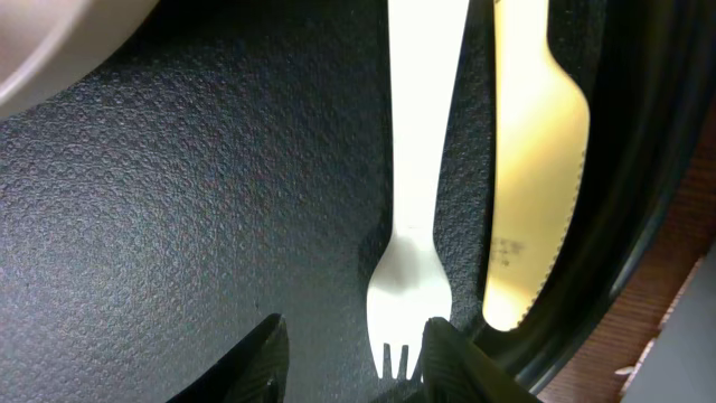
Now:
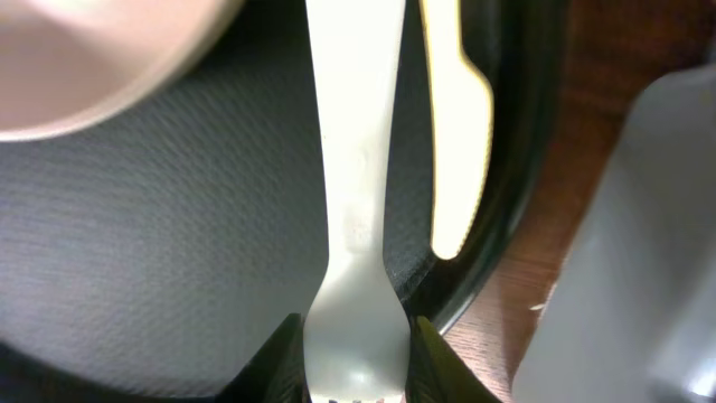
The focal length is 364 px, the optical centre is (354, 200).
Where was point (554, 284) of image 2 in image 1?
[650, 343]
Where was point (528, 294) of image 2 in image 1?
[615, 355]
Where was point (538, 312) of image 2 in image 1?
[625, 377]
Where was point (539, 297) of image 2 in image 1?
[629, 358]
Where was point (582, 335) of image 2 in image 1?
out of view
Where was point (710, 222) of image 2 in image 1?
out of view
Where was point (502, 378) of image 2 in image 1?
out of view
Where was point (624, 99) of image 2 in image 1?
out of view
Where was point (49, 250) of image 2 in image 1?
out of view
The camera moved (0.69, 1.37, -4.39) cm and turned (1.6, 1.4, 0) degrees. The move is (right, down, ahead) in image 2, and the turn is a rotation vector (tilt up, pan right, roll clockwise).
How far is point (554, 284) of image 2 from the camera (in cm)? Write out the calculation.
Same point in image 1: (650, 343)
Lens distortion: small
With the camera's turn undone = (650, 343) rotated by (-1.6, -1.4, 0) degrees = (639, 352)
Shift in x = 639 - 554 = 85 px
Pixels from centre = 639 - 354 = 285 px
Depth = (focal length · move right - pixels from centre · move ahead) / shift = (364 · 0.69 - 285 · (-4.39)) / 85 = (251.16 - (-1251.15)) / 85 = 1502.31 / 85 = 17.7 cm
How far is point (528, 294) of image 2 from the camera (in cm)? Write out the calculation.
Same point in image 1: (615, 355)
Lens distortion: small
With the camera's turn undone = (615, 355) rotated by (-1.6, -1.4, 0) degrees = (605, 364)
Shift in x = 605 - 528 = 77 px
Pixels from centre = 605 - 354 = 251 px
Depth = (focal length · move right - pixels from centre · move ahead) / shift = (364 · 0.69 - 251 · (-4.39)) / 77 = (251.16 - (-1101.89)) / 77 = 1353.05 / 77 = 17.6 cm
